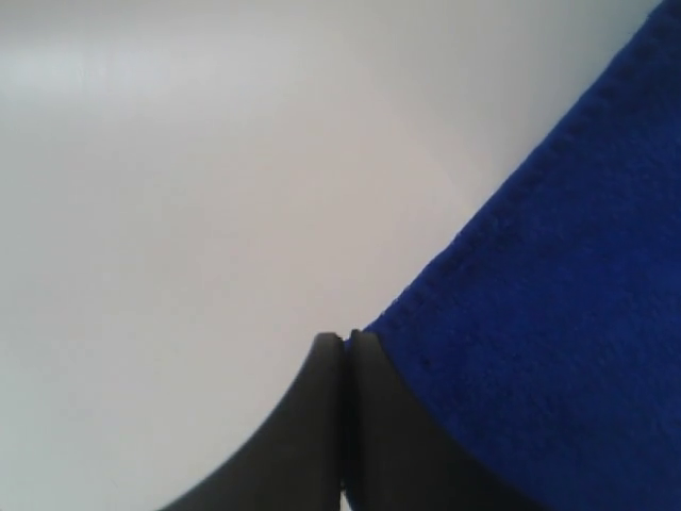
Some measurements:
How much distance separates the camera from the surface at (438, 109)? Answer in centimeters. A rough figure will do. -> 16 cm or so.
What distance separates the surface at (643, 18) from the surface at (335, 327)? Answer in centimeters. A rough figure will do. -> Around 14 cm.
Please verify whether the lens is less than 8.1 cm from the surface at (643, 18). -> no
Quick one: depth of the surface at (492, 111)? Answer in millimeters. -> I'd say 151 mm.
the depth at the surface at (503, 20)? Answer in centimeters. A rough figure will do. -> Roughly 14 cm from the viewpoint.
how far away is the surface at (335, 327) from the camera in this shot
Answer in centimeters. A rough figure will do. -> Somewhere near 21 cm.
